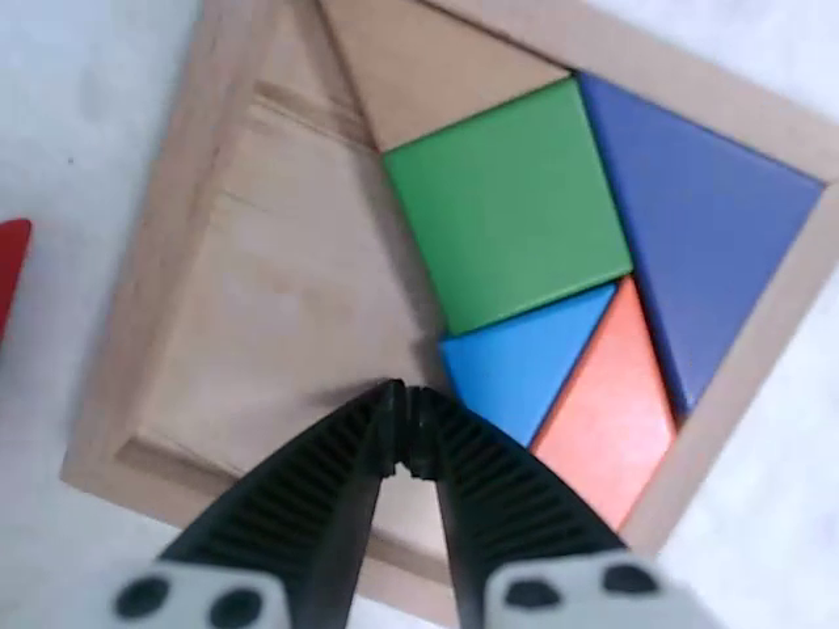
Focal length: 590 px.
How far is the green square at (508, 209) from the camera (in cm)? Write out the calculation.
Real size ≈ 3.4 cm
Endpoints: (419, 244), (604, 173)
Size in pixels = sqrt((604 - 419)^2 + (244 - 173)^2) = 198 px
Distance = focal length * real size / size in pixels = 590 * 3.4 / 198 = 10.1 cm
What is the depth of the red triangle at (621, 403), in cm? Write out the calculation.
Real size ≈ 2.2 cm
Endpoints: (572, 376), (674, 432)
Size in pixels = sqrt((674 - 572)^2 + (432 - 376)^2) = 116 px
Distance = focal length * real size / size in pixels = 590 * 2.2 / 116 = 11.2 cm
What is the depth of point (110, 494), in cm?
12.3
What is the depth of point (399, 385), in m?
0.114
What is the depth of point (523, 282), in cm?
10.4
